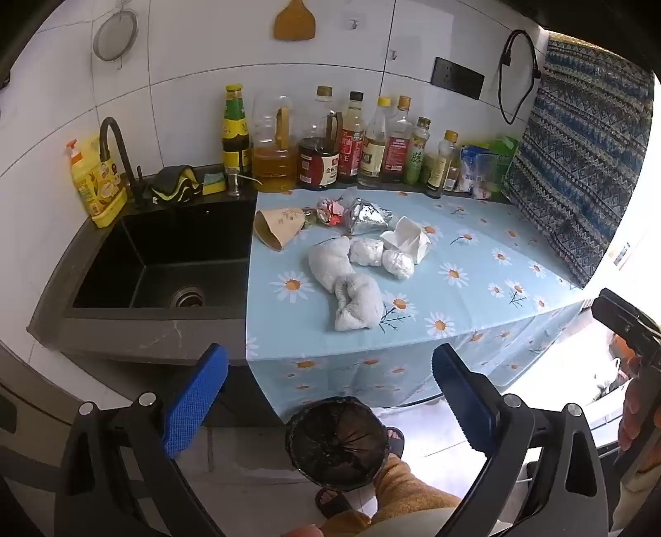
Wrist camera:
Distance (the surface at column 487, row 103, the surface at column 166, row 255): 1056 millimeters
depth of the surface at column 157, row 372: 316 millimeters
distance to the surface at column 166, row 255 minus distance to the surface at column 427, row 313: 231 millimeters
farther from lens, the surface at column 440, row 109 or the surface at column 248, row 67: The surface at column 440, row 109
estimated depth of the surface at column 241, row 176: 550 millimeters
